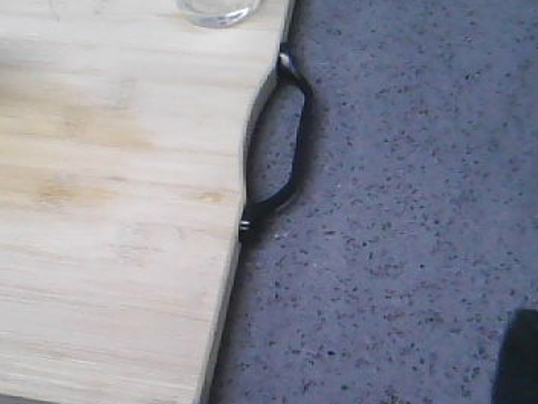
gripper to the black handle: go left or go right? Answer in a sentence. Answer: Measured against the claw, the black handle lies right.
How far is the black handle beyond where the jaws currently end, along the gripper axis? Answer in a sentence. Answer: The black handle lies ahead of the gripper tips, along the gripper axis, by 0.26 metres.
